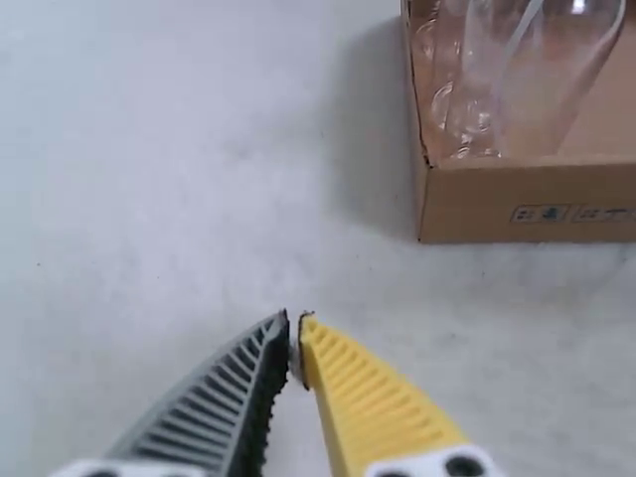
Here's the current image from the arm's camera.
Could you estimate how far point (68, 335) is from the camera, in centimeters? A rough figure will do.
About 18 centimetres.
From this vantage point, how far off is point (263, 95), in centimeters? A rough figure will do.
About 24 centimetres.
How distant is point (232, 450) from point (263, 95), in centimeters? A rough figure will do.
About 19 centimetres.
what depth is point (546, 154) at
(in centimeters) A rough figure will do.
About 20 centimetres.
Report the depth value at point (160, 119). (in centimeters) A rough figure will do.
About 24 centimetres.
Depth reading at point (232, 450), in centimeters? A rough figure will do.
About 8 centimetres.
Give me the depth of point (89, 176). (in centimeters) A rough figure will do.
About 22 centimetres.
